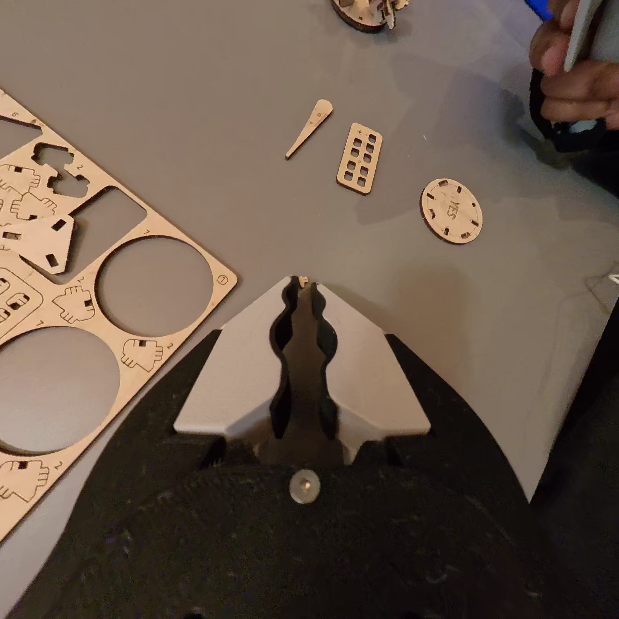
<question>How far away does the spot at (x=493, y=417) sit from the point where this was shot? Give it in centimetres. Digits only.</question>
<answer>16.8</answer>
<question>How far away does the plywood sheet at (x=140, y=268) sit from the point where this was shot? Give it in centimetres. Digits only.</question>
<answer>13.4</answer>
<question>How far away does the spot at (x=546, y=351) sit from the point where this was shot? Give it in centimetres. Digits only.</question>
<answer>19.0</answer>
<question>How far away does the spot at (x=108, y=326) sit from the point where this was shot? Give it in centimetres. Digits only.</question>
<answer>12.2</answer>
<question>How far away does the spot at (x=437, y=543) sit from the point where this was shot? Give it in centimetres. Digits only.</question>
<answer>4.3</answer>
